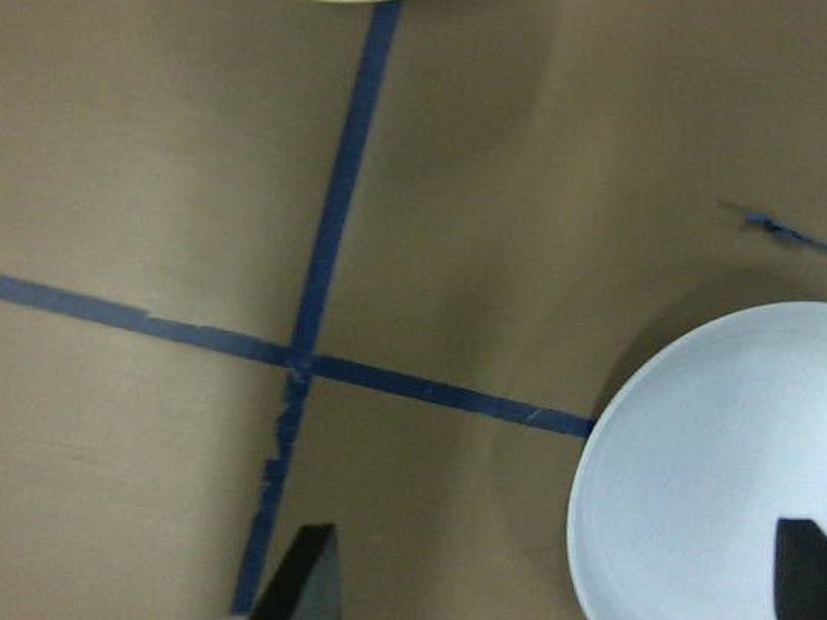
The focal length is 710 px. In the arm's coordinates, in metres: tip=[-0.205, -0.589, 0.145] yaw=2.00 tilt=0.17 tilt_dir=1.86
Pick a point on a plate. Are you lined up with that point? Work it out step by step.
Plate: at (787, 408)
Spot straight below the gripper: (468, 364)
Offset right in the picture ~ 0.153 m
Offset up in the picture ~ -0.031 m
Picture right, in the arm's axes = (cos(yaw), sin(yaw)) = (cos(2.00), sin(2.00)) = (-0.416, 0.909)
Picture up, in the arm's axes = (-sin(yaw), cos(yaw)) = (-0.909, -0.416)
Move = offset right * picture right + offset up * picture up = 0.153 * (-0.416, 0.909) + (-0.031) * (-0.909, -0.416) = (-0.035, 0.152) m
Goal = tip + move = (-0.205, -0.589) + (-0.035, 0.152) = (-0.240, -0.437) m
Length of the move = sqrt((-0.035)**2 + 0.152**2) = 0.156 m
Lined up (within 0.02 m)? 0.156 >= 0.02, so no
